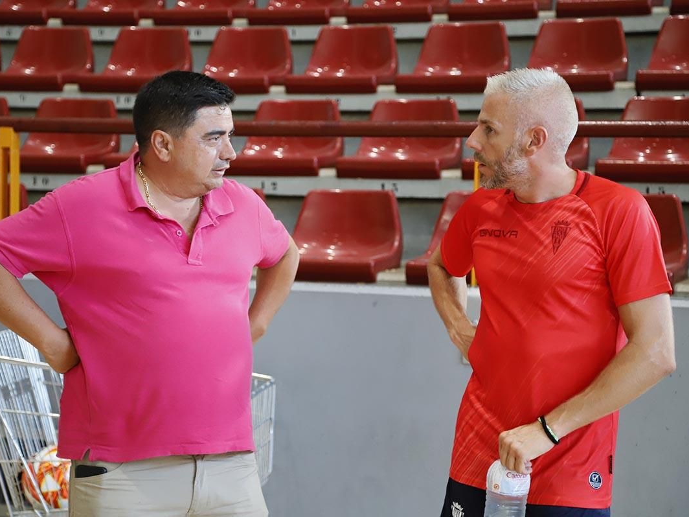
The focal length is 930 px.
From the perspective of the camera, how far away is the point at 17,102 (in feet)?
20.1

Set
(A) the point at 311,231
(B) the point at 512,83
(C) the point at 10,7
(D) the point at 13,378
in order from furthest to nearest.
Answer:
(C) the point at 10,7, (A) the point at 311,231, (D) the point at 13,378, (B) the point at 512,83

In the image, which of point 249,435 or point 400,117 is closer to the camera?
point 249,435

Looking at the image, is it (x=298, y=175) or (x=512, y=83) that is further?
(x=298, y=175)

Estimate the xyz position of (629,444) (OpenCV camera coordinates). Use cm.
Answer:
(90, 58, 294)

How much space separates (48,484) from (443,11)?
170 inches

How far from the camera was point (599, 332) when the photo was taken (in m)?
1.75

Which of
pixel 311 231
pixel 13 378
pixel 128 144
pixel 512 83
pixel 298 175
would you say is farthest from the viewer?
pixel 128 144

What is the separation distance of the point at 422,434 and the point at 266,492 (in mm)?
619

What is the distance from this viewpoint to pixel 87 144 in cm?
575

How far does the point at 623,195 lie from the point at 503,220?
26 cm

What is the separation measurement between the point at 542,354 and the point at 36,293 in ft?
7.65

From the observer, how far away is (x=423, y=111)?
16.4ft

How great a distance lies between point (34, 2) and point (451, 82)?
3.60 meters

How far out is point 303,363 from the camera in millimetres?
3268

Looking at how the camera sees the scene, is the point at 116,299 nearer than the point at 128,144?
Yes

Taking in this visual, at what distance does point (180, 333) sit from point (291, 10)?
4.76 metres

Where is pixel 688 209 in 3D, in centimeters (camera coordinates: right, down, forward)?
(158, -22, 431)

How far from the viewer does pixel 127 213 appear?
6.00 feet

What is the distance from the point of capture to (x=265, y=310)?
2208 mm

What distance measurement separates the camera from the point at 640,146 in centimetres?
472

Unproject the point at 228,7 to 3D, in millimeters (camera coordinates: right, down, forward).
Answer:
(-824, -1779, 6598)

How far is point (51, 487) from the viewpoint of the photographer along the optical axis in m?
2.59
